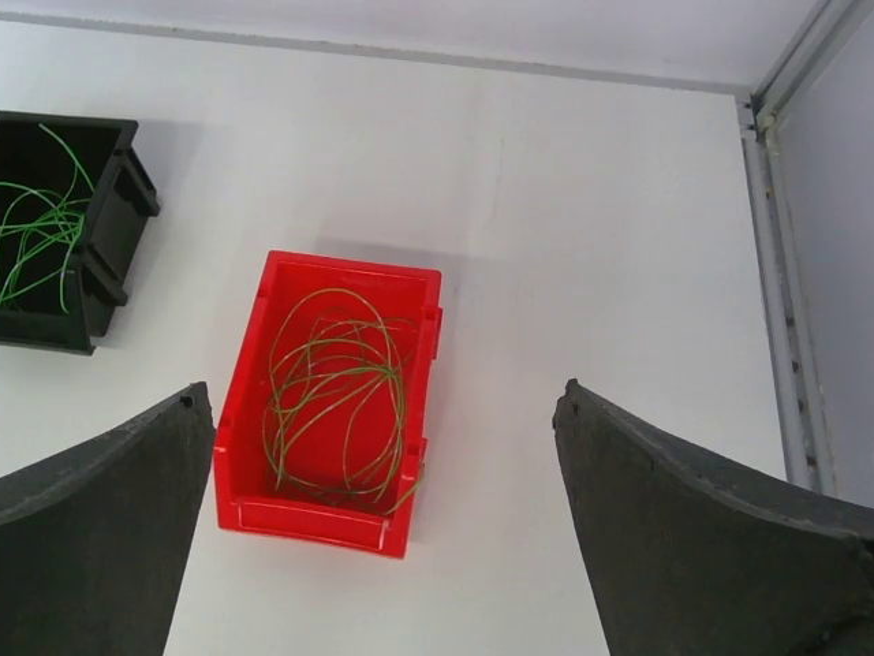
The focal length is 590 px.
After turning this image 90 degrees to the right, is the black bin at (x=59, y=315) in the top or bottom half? top
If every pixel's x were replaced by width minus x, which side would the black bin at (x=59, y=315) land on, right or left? right
